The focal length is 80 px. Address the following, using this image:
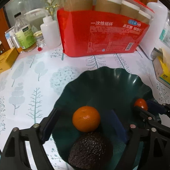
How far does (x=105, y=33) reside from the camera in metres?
0.167

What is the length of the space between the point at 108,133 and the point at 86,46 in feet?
0.701

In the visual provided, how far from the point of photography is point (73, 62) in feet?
0.749

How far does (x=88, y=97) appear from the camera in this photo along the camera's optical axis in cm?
16.4

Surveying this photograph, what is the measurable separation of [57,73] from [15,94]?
0.488ft

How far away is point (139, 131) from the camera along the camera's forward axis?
60 mm

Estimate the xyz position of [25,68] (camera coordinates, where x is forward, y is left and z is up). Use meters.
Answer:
(0.222, 0.207, 0.062)

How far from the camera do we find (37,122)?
13.9cm

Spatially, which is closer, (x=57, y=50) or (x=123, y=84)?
(x=123, y=84)

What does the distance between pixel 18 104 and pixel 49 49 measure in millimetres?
229

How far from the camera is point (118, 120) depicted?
8.1 cm

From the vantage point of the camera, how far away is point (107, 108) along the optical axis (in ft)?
0.507

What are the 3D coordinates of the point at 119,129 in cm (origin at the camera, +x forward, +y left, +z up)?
(7.4, -3.9, -4.9)

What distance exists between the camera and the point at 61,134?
115mm

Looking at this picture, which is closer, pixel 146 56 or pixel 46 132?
pixel 46 132

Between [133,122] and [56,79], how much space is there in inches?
8.30

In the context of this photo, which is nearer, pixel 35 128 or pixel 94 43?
pixel 35 128
